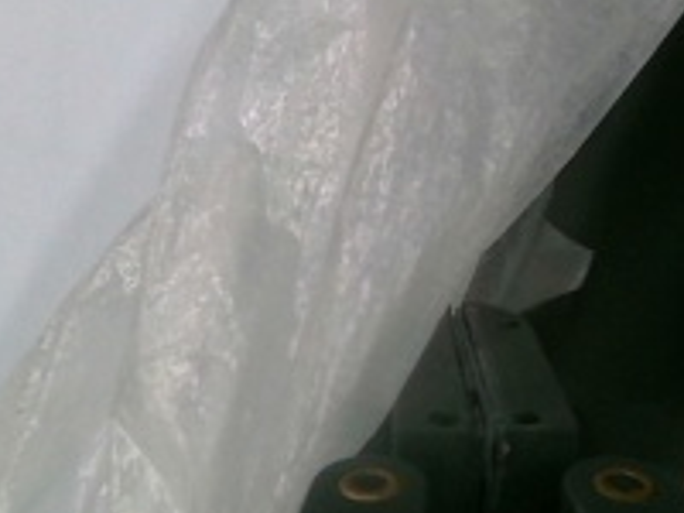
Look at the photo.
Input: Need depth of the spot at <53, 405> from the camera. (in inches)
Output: About 6.9in.
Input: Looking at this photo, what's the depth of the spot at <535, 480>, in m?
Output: I'd say 0.076m.
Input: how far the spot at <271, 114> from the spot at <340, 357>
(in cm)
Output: That's roughly 7.4cm.
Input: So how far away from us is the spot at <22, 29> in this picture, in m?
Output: Somewhere near 0.229m.
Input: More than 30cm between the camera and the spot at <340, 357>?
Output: No.
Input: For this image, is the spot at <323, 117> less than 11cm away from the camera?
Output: No.
